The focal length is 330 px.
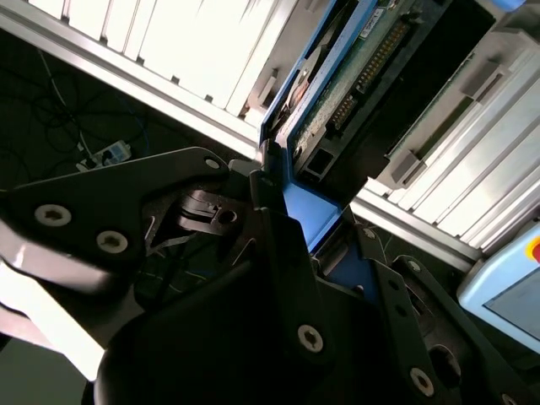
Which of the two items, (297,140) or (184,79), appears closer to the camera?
(297,140)

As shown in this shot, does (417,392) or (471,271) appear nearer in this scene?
(417,392)

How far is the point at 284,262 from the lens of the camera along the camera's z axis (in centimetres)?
8.2

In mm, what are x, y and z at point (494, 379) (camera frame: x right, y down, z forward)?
(58, 46, 86)

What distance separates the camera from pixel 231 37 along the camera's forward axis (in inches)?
13.02

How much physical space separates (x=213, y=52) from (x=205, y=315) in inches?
12.78

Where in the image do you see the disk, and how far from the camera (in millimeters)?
(354,75), 120 millimeters

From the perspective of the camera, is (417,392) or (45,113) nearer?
(417,392)

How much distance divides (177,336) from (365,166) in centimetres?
9.1

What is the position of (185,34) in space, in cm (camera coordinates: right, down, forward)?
(-8.4, -16.7, 33.2)

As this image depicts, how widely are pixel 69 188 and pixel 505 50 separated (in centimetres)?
38.3

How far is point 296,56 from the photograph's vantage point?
33.1 centimetres

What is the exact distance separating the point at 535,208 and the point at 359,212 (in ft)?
0.707

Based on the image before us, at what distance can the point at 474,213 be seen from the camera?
417 mm

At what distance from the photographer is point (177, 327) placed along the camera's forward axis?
6.3 cm

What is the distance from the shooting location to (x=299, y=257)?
8.6cm

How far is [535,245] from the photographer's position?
39.1 cm

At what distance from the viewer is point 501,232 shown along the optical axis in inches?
16.94
